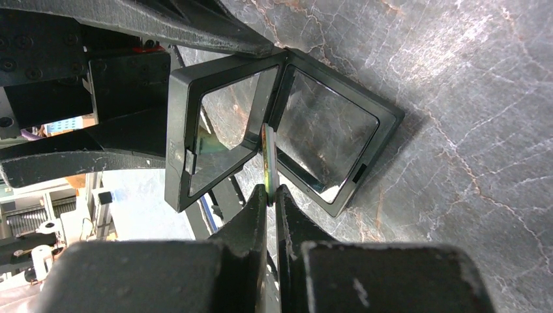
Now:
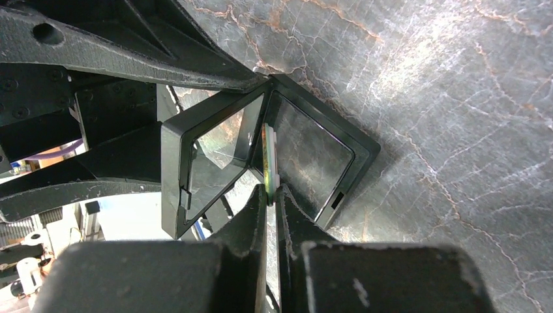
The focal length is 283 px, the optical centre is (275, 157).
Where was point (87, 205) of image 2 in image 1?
[100, 195]
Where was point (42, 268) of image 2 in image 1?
[54, 256]
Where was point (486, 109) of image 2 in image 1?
[511, 77]
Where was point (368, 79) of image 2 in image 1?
[387, 53]
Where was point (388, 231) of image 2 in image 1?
[404, 209]
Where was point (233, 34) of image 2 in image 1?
[251, 17]
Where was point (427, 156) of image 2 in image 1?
[447, 129]
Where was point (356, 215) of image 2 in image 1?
[370, 194]
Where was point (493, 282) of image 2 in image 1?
[515, 259]
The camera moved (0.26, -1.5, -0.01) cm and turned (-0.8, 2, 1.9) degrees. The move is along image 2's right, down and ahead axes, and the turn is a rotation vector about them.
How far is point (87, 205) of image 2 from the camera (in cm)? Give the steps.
In image 1: (100, 195)
Lens distortion: small
With the camera's turn undone = (100, 195) rotated by (0.8, -2, -1.9) degrees = (88, 198)
Shift in y = 198 - 205 = -7 px, too small to triangulate
Depth by eye ≈ 63.6 cm
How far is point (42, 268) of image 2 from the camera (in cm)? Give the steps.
In image 1: (54, 256)
Lens distortion: small
With the camera's turn undone = (54, 256) rotated by (0.8, -2, -1.9) degrees = (42, 262)
Shift in y = 262 - 268 = -6 px, too small to triangulate
Depth by eye ≈ 73.7 cm
